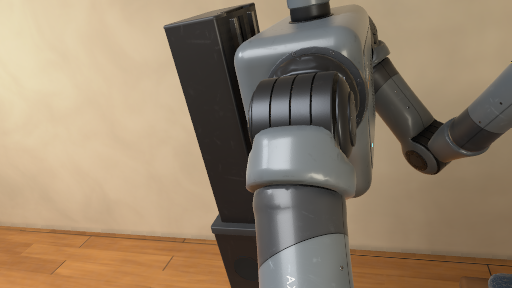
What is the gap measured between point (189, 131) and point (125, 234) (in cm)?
105.2

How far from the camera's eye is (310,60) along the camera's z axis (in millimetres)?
386

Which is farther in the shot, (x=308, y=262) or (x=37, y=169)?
(x=37, y=169)

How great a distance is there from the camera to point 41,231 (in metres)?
2.67

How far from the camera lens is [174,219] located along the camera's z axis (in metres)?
2.18

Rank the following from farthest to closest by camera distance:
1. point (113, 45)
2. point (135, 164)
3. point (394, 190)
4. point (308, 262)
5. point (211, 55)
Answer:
point (135, 164), point (113, 45), point (394, 190), point (211, 55), point (308, 262)

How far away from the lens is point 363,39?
45.1 cm

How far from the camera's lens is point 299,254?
0.28 m

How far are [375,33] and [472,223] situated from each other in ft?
4.21

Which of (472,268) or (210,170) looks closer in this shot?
(210,170)

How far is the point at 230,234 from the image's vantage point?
64.8 cm

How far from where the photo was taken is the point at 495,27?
3.986 ft

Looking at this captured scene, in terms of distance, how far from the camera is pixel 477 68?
128.9cm

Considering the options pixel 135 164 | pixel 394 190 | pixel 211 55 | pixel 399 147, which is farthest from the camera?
pixel 135 164

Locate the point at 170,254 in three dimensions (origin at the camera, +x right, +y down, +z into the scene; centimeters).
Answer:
(-52.0, 67.3, 211.3)

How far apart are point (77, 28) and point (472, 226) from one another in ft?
6.98

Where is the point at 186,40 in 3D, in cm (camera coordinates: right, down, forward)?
(-10.3, -15.4, 51.5)

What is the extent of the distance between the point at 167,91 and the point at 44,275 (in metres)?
1.46

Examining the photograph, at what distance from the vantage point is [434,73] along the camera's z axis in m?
1.34

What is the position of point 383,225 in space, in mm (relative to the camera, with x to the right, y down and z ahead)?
(633, 405, 1724)

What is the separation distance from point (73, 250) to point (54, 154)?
665 mm

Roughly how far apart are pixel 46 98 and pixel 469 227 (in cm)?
235.4

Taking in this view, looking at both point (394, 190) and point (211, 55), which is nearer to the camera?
point (211, 55)
